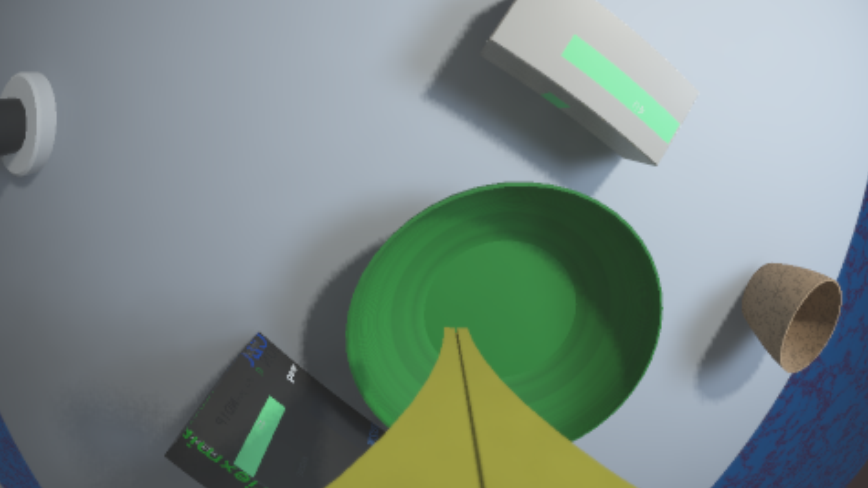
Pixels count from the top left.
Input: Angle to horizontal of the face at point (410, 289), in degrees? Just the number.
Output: 31
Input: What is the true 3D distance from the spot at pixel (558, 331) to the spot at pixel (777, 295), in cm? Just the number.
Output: 17
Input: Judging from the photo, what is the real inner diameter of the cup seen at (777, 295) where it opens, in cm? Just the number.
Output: 7
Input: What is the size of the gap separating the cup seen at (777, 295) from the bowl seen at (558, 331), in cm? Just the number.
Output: 11
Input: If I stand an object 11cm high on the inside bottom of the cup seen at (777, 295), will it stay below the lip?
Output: No.
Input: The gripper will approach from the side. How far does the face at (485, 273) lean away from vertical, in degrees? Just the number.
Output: 90
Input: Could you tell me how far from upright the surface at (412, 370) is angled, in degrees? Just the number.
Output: 56
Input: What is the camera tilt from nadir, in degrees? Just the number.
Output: 18
